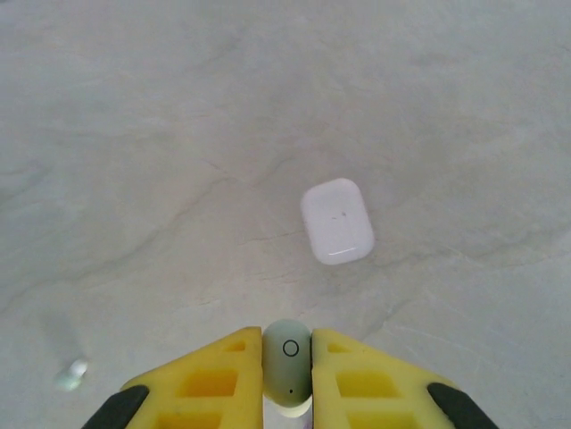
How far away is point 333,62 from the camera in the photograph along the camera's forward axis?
0.297 meters

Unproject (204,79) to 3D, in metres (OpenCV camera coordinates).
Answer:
(-0.072, -0.129, 0.331)

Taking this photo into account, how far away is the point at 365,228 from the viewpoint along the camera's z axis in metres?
0.241

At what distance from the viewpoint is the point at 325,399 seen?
0.060 m

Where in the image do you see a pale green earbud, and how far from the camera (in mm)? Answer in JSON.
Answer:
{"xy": [285, 367], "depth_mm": 89}

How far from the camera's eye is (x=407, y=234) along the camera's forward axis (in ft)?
0.820

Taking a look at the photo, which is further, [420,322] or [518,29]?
[518,29]

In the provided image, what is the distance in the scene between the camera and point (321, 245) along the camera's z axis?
9.71 inches

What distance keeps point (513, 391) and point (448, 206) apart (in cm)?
12.1

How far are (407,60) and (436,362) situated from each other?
22.6 centimetres

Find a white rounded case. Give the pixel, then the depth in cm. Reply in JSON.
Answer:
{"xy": [335, 221], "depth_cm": 24.5}

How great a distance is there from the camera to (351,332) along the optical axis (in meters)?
0.246

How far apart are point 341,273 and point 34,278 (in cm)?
29.3

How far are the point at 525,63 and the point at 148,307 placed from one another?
0.348 meters

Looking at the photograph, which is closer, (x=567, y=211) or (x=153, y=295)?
(x=567, y=211)

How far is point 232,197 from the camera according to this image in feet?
0.967

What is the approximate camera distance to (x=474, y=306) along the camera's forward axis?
22.9 cm

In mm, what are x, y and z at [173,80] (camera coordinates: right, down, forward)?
(-105, -132, 341)

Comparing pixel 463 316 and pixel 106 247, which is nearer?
pixel 463 316
